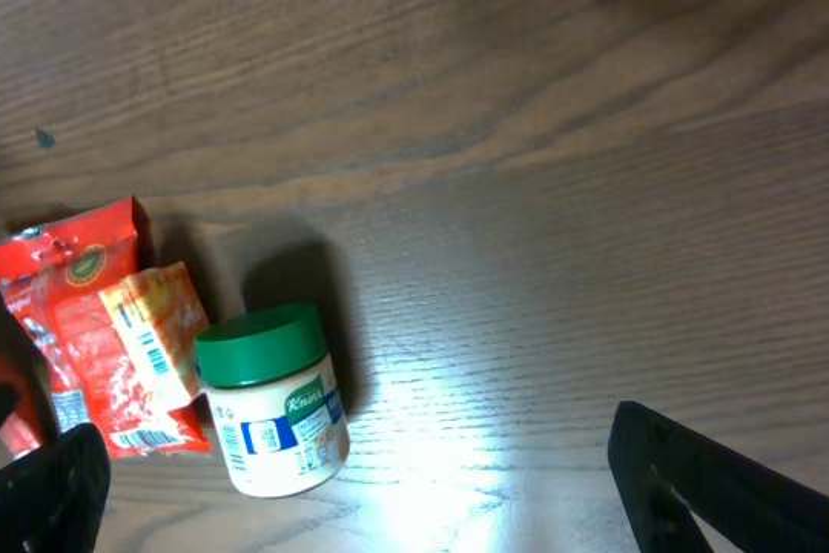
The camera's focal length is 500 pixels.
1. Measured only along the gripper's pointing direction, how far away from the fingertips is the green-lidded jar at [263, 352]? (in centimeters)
Around 12.4cm forward.
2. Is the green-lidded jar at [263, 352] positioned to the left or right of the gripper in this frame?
Left for the green-lidded jar at [263, 352].
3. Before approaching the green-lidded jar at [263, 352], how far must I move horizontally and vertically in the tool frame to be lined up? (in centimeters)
Move the gripper 3.9cm left and 5.8cm down.
